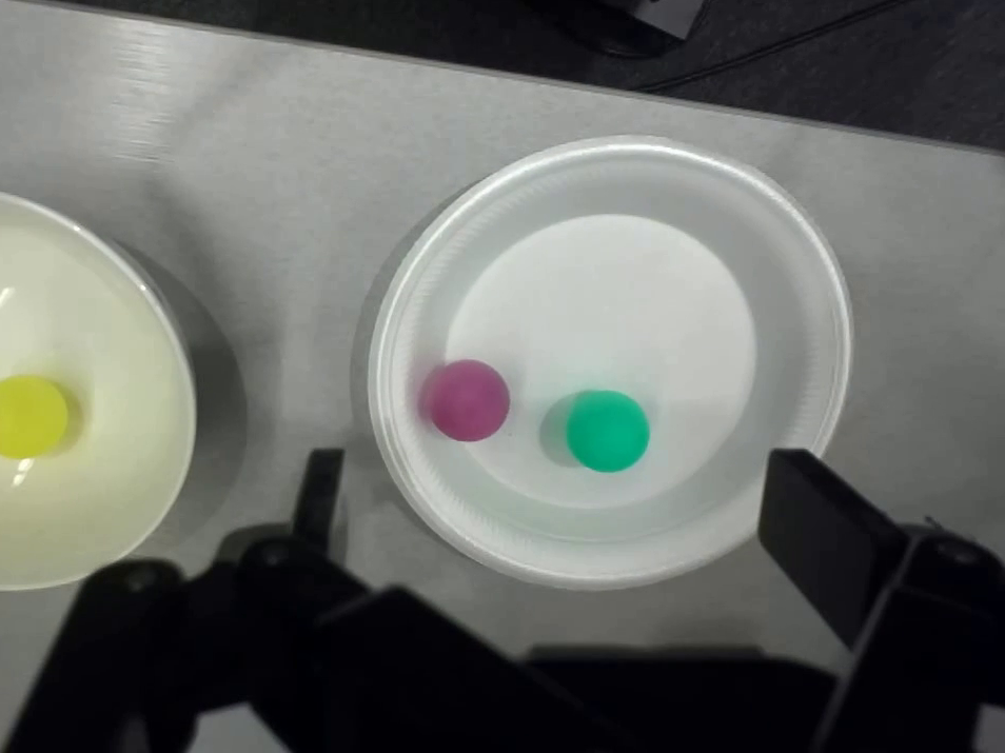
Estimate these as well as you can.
Which way the white bowl @ 625,270 moves to reach the pink ball @ 466,393, left or right in the image: left.
If the robot picked up the yellow ball @ 21,407, it would carry it to the white bowl @ 625,270 by moving it to the right in the frame.
For the white bowl @ 625,270 versus the green ball @ 606,419 in the camera frame, the vertical direction is up.
